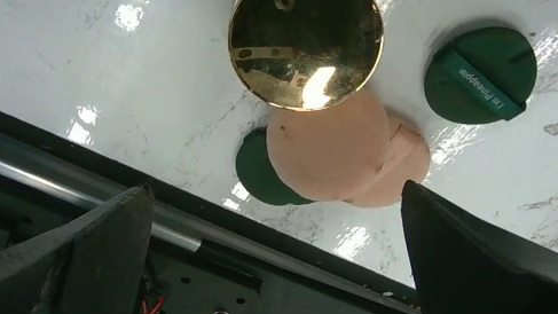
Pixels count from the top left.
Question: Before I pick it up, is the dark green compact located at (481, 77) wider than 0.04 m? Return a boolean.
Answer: True

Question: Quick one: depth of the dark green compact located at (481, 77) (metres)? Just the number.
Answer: 0.206

